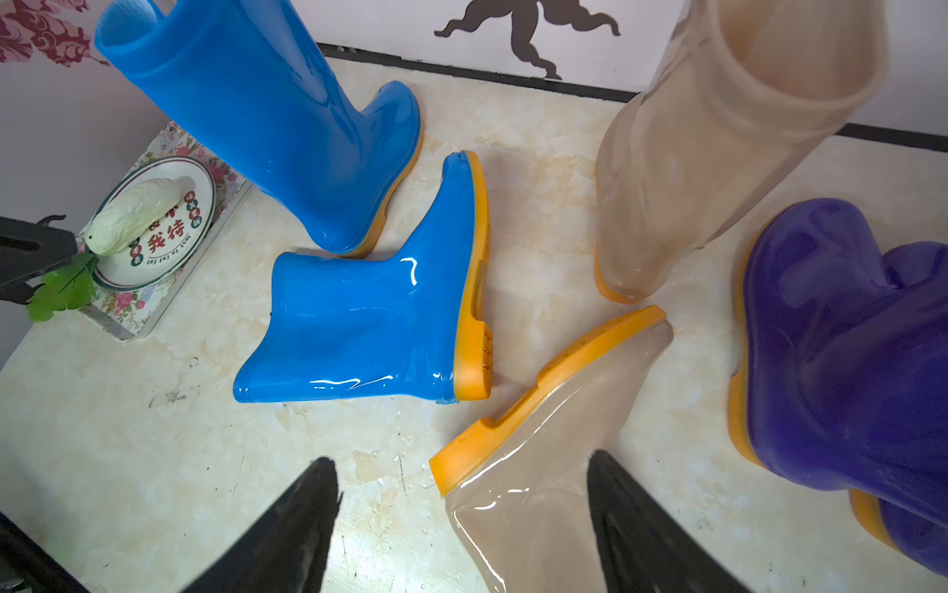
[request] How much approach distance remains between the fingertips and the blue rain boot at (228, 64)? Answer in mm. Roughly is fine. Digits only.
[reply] 168
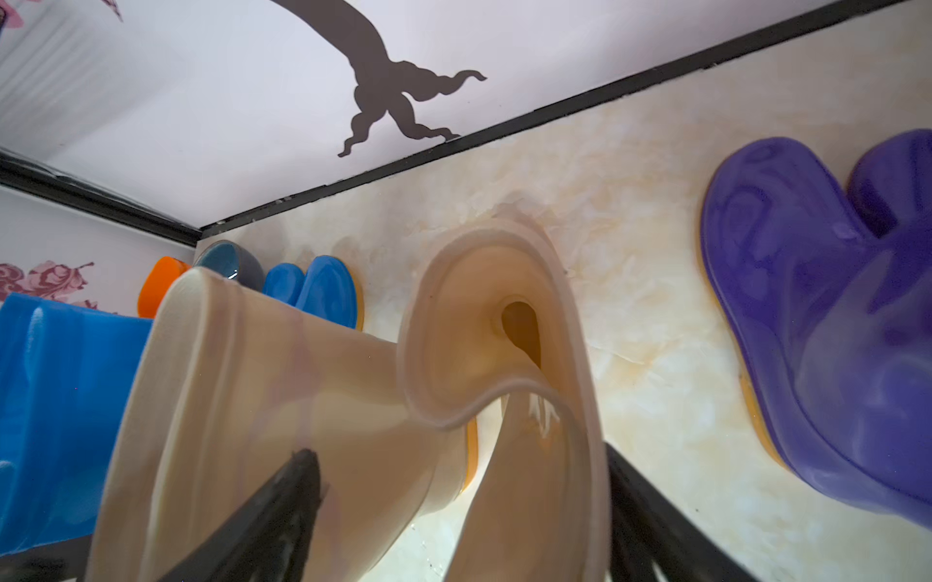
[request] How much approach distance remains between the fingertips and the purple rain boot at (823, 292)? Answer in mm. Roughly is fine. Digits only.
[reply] 105
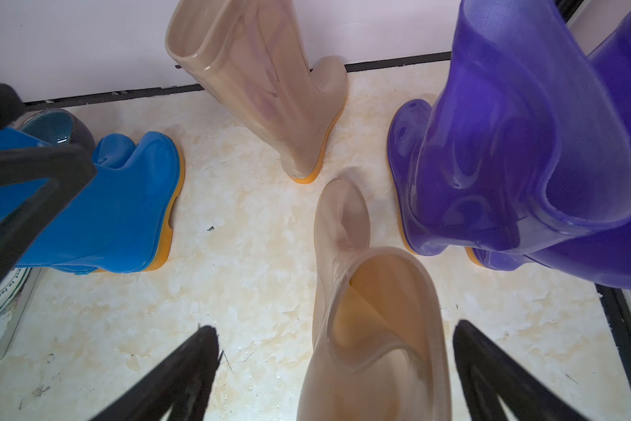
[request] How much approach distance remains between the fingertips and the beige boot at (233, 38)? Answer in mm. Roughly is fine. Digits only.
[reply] 162
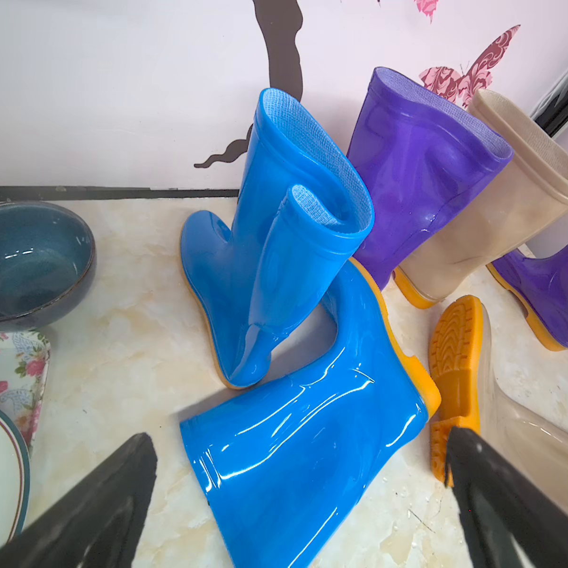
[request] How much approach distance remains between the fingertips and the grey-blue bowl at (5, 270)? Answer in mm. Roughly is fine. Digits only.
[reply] 251
